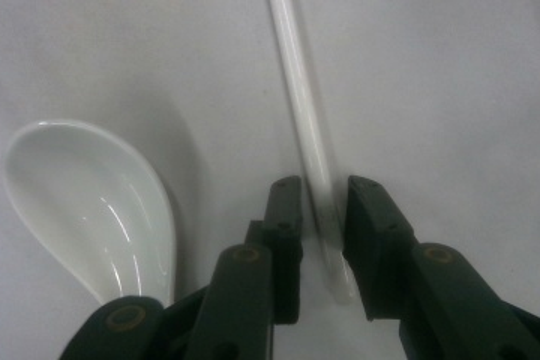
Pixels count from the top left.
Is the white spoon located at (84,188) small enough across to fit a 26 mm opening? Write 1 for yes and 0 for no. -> 0
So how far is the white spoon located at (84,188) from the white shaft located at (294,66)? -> 72 mm
